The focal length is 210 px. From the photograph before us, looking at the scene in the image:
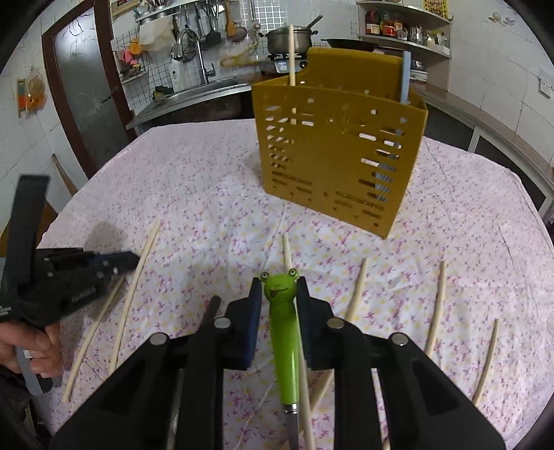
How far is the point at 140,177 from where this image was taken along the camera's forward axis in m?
0.322

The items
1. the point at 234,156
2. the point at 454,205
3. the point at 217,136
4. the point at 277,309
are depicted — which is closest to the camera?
the point at 277,309

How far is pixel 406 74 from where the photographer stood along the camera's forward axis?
136 millimetres

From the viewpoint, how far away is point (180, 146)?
38.2 cm

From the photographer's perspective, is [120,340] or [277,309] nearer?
[277,309]

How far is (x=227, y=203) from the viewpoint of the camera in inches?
9.75

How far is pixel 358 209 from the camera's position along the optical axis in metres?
0.196

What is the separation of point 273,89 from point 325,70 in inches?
3.11

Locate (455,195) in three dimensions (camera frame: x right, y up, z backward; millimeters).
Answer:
(257, 47, -227)

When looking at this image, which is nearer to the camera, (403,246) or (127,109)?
(403,246)

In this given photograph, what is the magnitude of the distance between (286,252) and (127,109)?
1.601m

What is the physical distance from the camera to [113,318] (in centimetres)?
15.4

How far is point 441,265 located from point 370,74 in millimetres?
205

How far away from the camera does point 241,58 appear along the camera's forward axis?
3.429ft

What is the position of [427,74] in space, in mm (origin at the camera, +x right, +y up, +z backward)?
(1217, 1242, -1059)

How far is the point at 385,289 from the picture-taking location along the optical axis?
0.160 metres

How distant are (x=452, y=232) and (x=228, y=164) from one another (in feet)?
1.044
